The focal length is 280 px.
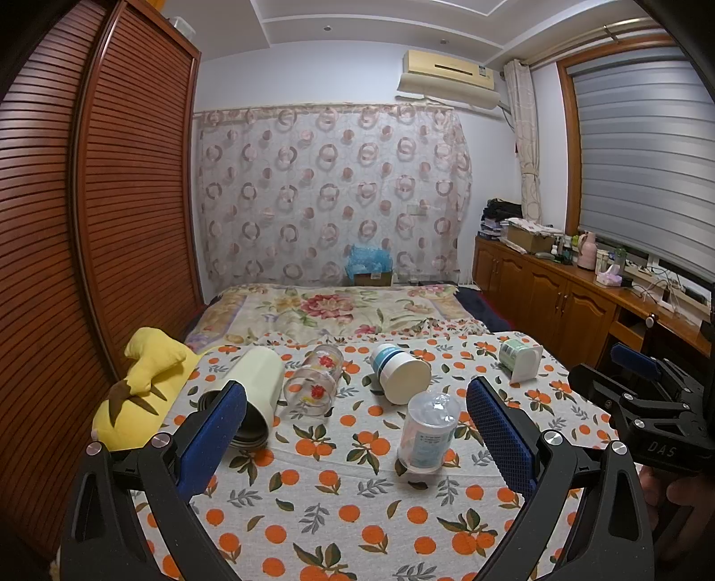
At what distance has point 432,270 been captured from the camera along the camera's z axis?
2.33 m

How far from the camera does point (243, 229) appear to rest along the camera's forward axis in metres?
2.09

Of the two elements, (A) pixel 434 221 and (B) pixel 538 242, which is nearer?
(B) pixel 538 242

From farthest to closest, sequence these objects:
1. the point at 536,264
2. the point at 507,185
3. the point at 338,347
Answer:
the point at 507,185
the point at 536,264
the point at 338,347

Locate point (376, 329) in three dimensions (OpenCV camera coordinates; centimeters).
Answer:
(7.8, 10.9, 116.2)

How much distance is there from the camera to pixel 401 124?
1896 millimetres

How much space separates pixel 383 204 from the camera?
2148 mm

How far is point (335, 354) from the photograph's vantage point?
40.5 cm

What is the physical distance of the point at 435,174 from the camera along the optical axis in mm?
2057

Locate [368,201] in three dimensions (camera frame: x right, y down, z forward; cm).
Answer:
(9.2, -82.8, 213.2)

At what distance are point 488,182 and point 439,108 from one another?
0.79 metres

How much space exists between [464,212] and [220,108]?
2.34 m

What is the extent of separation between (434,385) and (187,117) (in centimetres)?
149.3

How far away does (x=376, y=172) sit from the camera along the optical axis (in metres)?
2.04

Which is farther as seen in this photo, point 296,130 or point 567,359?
point 296,130

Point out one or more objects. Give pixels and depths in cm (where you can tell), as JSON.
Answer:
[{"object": "clear cup", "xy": [428, 432]}, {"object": "orange-print cloth", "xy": [340, 505], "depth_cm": 22.3}, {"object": "white tub", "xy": [400, 373], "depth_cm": 35.2}, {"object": "flowered glass", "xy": [315, 380]}, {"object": "yellow plush toy", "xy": [143, 389], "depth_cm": 44.0}, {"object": "cream tumbler", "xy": [255, 393], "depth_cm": 27.6}]

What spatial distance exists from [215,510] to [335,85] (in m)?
2.54

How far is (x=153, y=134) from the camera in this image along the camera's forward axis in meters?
0.71
